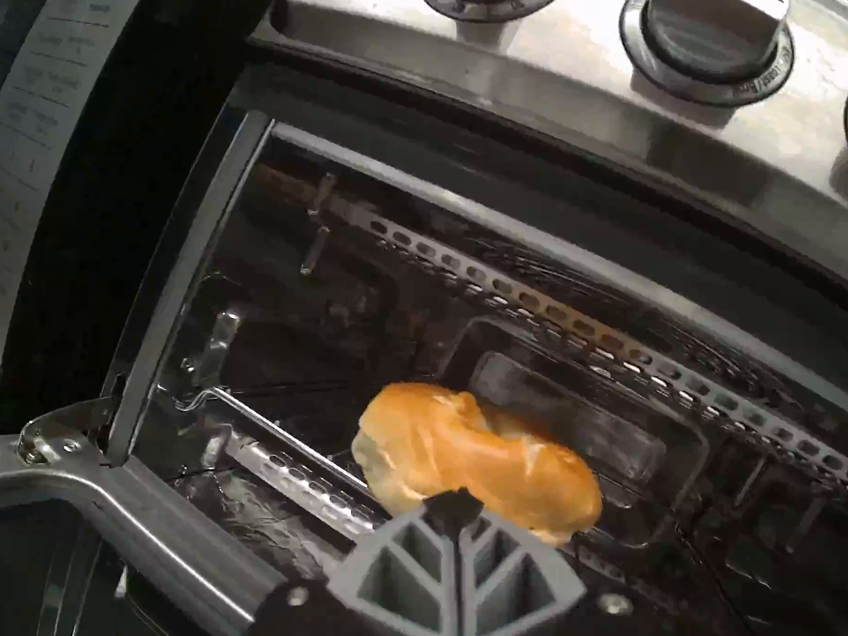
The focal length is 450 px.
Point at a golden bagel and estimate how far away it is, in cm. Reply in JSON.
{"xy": [477, 460], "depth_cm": 13.5}
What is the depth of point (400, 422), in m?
0.14
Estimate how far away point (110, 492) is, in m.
0.16
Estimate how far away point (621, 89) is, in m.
0.12
